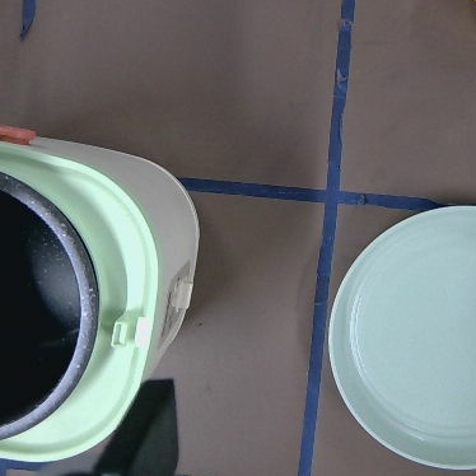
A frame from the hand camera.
**Question:** Where is the green plate at pixel <465, 302> left-right relative to the gripper fingers, and how far? A rough figure will do. Tell me briefly.
**Answer:** Maybe 0.11 m to the right.

**Question:** How far forward must the end effector still travel before its fingertips come level with the green plate at pixel <465, 302>? A rough figure will do. Tell me briefly.
**Answer:** It's 0.29 m.

